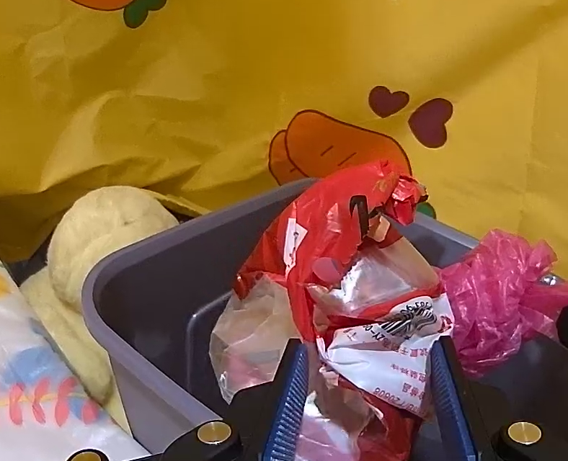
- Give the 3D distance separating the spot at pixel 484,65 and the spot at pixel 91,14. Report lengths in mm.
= 374
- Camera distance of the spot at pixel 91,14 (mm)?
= 370
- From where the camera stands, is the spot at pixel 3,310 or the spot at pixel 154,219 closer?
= spot at pixel 3,310
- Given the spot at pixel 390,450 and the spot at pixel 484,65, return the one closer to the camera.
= spot at pixel 390,450
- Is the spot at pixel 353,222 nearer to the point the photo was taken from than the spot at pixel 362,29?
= yep
